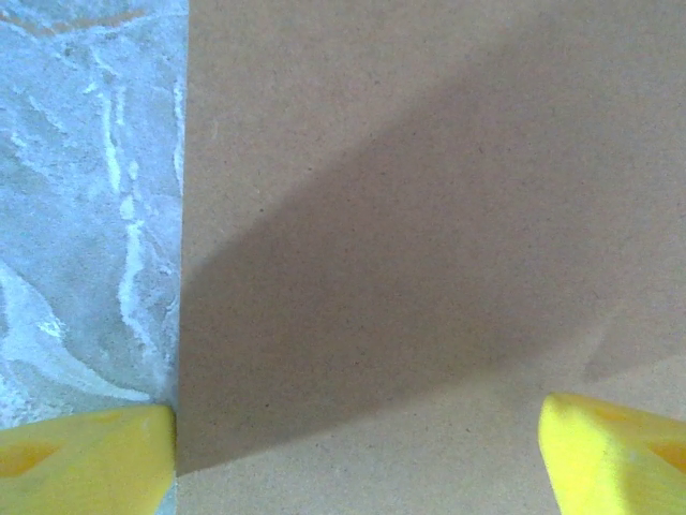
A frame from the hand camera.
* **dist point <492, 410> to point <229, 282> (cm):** 6.1
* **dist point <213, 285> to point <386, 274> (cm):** 3.3
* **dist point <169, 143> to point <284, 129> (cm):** 2.0
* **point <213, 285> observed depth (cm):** 7.9
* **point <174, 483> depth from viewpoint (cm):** 8.2
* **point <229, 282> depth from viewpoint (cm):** 8.0
